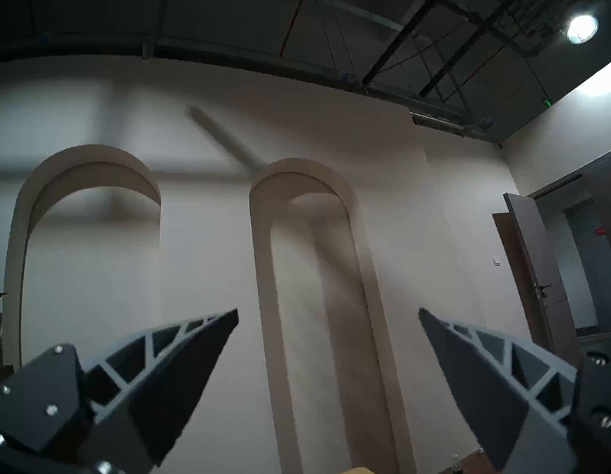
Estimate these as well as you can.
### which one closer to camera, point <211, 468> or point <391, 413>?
Point <211, 468>

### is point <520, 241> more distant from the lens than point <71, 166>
Yes

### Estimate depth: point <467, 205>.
286 cm

